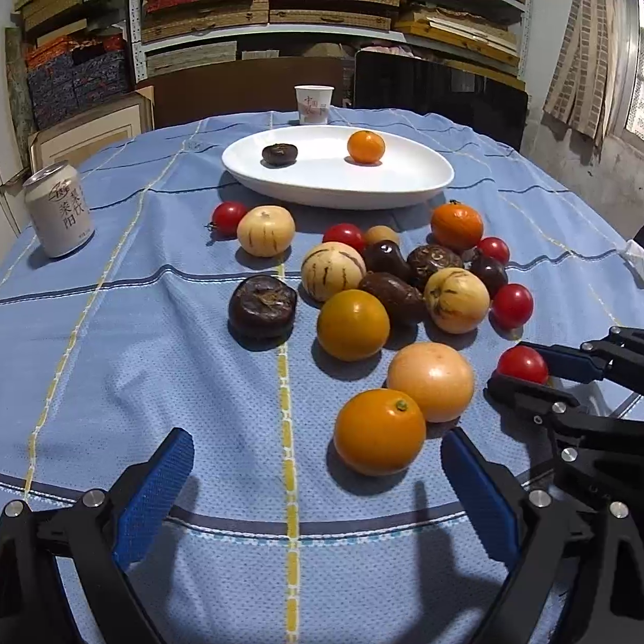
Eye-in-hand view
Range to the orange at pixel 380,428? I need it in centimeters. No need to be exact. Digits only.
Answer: 11
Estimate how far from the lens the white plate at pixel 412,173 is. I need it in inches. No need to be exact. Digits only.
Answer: 13
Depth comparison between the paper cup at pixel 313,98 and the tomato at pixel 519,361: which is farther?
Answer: paper cup
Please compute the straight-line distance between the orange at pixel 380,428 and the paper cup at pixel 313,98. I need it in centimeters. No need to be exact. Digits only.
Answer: 59
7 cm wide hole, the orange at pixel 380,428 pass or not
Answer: Yes.
